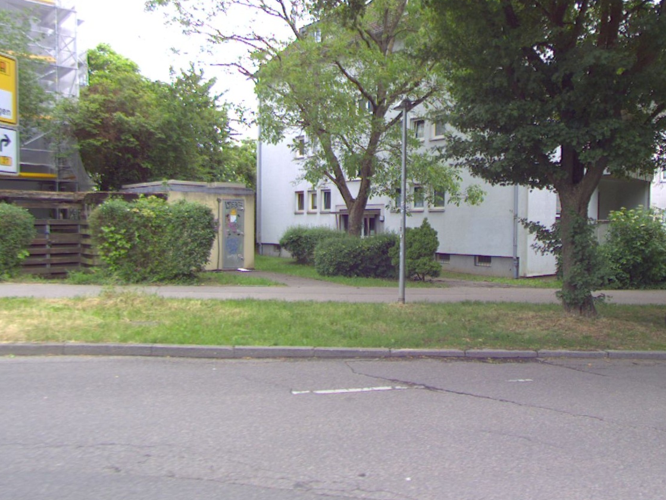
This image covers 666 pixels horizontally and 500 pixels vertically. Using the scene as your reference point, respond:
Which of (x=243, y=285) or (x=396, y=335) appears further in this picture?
(x=243, y=285)

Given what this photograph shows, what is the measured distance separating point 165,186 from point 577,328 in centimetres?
1327

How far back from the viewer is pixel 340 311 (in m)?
9.37

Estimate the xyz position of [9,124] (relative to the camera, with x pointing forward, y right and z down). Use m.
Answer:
(8.97, -4.81, -1.80)

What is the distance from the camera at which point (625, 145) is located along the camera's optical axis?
8.31 meters

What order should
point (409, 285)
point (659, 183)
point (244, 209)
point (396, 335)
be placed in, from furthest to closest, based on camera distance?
1. point (659, 183)
2. point (244, 209)
3. point (409, 285)
4. point (396, 335)

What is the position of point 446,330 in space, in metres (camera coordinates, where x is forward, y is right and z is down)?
(8.37, 1.63, 1.11)

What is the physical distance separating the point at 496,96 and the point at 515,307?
3475 millimetres

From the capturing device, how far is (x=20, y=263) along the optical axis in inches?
673

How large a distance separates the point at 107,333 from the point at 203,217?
7807mm

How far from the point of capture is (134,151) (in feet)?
71.0

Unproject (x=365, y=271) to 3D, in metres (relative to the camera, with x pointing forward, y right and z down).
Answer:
(17.77, 1.01, 0.62)

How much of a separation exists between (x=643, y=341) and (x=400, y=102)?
241 inches

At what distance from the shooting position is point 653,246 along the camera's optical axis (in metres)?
18.6

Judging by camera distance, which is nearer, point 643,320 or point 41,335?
point 41,335

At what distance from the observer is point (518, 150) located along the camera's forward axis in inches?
338

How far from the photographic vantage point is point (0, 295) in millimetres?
10395

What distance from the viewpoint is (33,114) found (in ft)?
58.0

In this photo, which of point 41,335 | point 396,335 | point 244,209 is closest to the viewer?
point 41,335

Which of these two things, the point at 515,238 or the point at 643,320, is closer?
the point at 643,320

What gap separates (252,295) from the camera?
1156 cm

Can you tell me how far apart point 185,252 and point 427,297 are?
637 cm

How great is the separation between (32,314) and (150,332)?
75.0 inches
